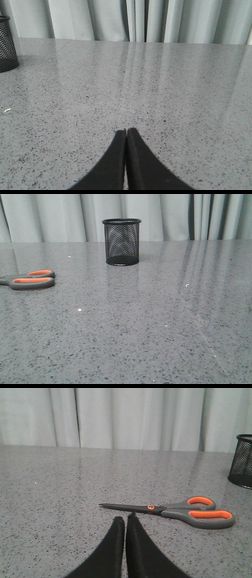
- how far till the fingertips are even with the scissors at 177,512
Answer in a sentence.
- The axial distance from the jaws to the scissors at 177,512 is 15.2 cm.
- gripper has to go right for the bucket at 241,461? Answer yes or no.
- yes
- Camera-to-bucket at 241,461 range? Answer in a sentence.
- Judging by eye, the bucket at 241,461 is 40.5 cm from the camera.
- Where does the scissors at 177,512 sit, left or right, with respect to the gripper? Answer in a sentence.
- Compared with the jaws, the scissors at 177,512 are off to the right.
